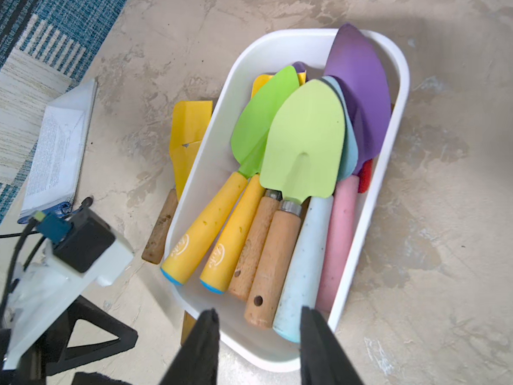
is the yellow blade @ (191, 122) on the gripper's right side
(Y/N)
N

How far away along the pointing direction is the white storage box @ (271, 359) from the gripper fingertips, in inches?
2.4 in

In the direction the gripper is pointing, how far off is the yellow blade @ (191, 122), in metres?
0.289 m

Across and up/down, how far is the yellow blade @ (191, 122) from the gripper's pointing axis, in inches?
left: 3.4 in and down: 1.3 in

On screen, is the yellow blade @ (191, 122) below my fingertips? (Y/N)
N

